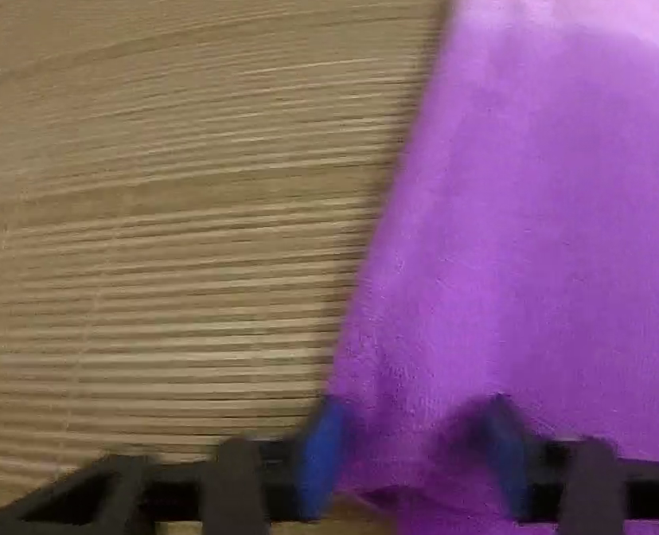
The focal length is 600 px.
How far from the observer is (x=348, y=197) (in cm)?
21.9

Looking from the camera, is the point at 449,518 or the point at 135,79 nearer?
the point at 449,518

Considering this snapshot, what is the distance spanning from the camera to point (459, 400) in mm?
145

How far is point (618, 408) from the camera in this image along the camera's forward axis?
0.14m

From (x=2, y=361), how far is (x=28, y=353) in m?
0.01

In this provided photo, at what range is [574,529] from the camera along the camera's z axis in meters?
0.07

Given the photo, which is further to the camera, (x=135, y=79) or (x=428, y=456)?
(x=135, y=79)

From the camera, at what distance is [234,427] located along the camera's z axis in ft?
0.58

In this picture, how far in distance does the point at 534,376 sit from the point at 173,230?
14.5 cm

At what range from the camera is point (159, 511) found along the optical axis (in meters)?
0.09

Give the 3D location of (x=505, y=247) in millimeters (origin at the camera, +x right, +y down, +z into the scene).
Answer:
(52, -6, 170)

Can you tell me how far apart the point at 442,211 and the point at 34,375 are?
16.0 centimetres

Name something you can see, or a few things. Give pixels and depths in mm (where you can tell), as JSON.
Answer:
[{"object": "purple-pink cloth", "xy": [646, 149]}, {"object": "tabletop", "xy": [89, 149], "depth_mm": 264}]

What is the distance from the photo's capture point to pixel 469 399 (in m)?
0.14

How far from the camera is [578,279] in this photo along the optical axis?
0.16 meters

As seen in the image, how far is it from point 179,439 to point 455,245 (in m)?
0.10

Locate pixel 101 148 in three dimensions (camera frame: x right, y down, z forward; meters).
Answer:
(-0.110, -0.055, 0.263)
